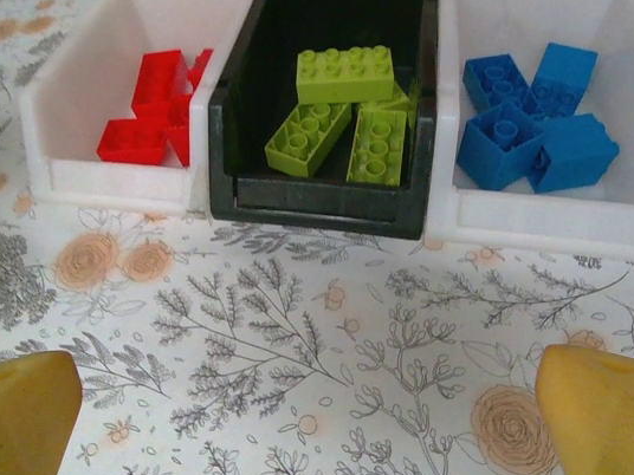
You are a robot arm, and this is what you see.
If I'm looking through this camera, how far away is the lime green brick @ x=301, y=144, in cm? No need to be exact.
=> 31
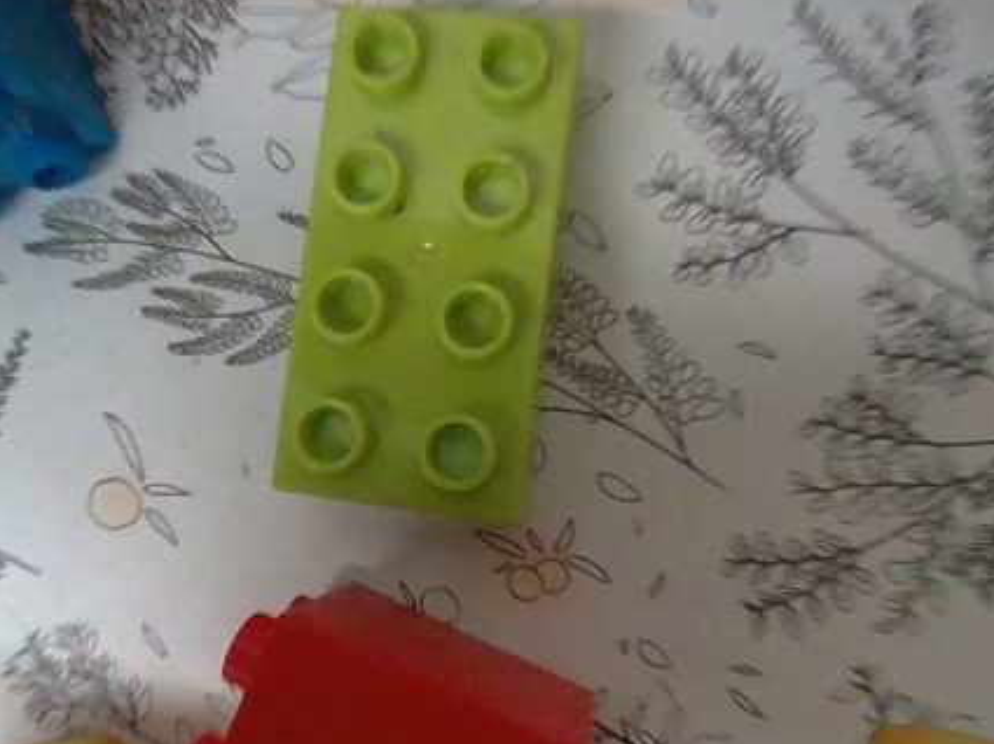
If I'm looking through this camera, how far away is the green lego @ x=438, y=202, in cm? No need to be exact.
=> 11
